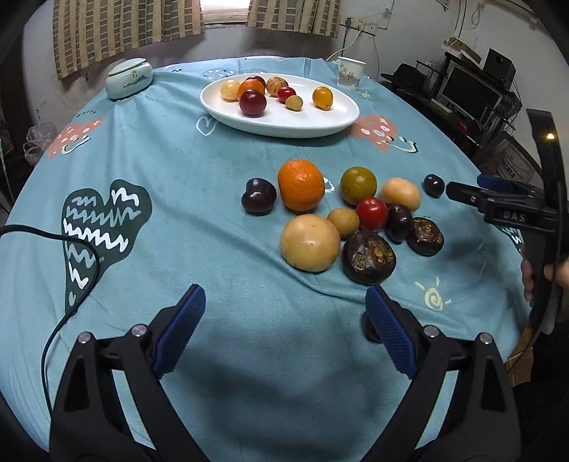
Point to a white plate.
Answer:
(285, 124)

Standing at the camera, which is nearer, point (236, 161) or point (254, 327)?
point (254, 327)

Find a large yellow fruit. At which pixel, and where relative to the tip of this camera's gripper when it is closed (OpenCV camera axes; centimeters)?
(310, 242), offset (1.8, -2.3, 1.9)

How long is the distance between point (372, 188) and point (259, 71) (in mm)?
476

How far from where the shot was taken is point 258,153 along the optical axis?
24.7 centimetres

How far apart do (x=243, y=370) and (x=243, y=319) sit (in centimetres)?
3.6

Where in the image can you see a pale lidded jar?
(129,78)

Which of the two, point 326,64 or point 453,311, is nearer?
point 453,311

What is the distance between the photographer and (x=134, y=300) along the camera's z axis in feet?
0.430

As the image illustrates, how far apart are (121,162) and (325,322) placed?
0.290 meters

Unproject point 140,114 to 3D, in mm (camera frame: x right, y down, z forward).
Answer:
(-261, -200, 295)

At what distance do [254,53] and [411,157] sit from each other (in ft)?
3.507

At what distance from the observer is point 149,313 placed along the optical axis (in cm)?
12.8

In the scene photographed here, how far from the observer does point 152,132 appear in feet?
0.859

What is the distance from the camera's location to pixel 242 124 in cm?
23.8

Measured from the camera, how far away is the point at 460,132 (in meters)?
0.699

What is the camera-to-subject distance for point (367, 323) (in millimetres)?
141

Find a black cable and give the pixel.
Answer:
(98, 264)

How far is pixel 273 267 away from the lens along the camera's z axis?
6.48 inches

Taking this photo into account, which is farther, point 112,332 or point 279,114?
point 279,114

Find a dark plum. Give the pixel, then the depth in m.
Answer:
(259, 196), 0.184 m

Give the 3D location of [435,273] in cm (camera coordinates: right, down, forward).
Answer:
(14.9, 4.8, 17.6)
